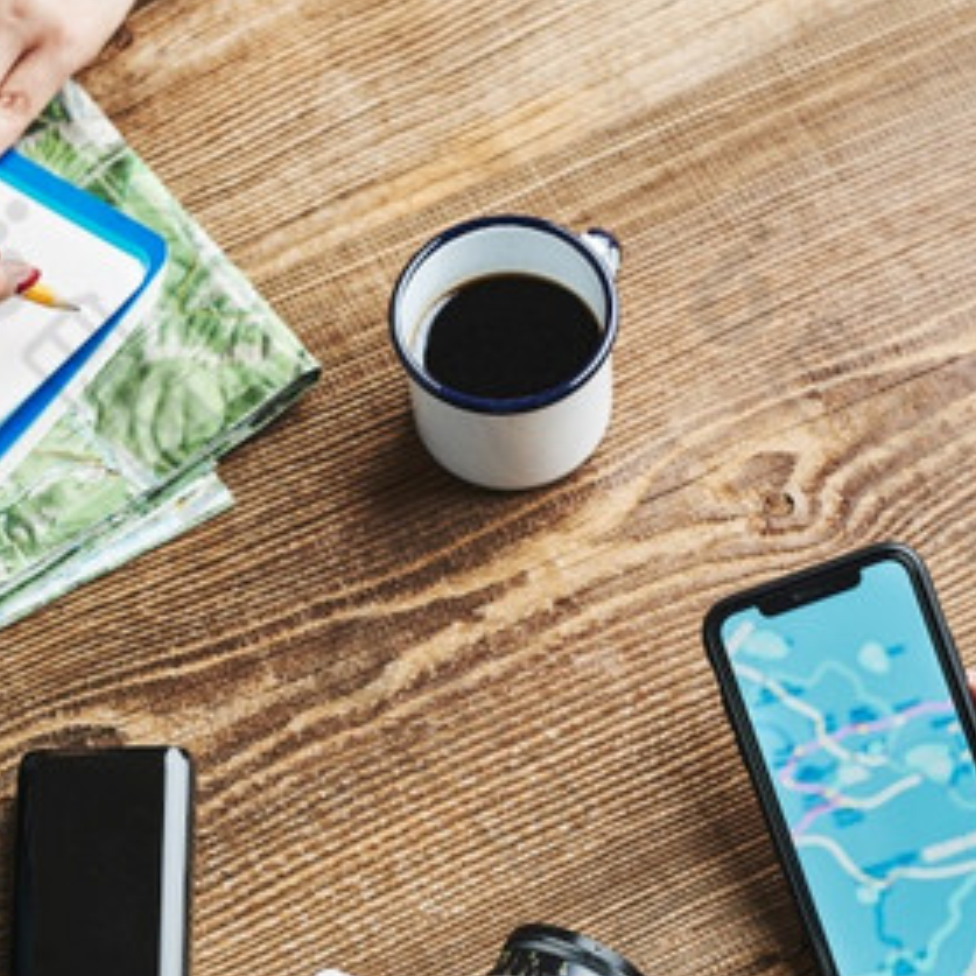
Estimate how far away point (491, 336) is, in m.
0.822
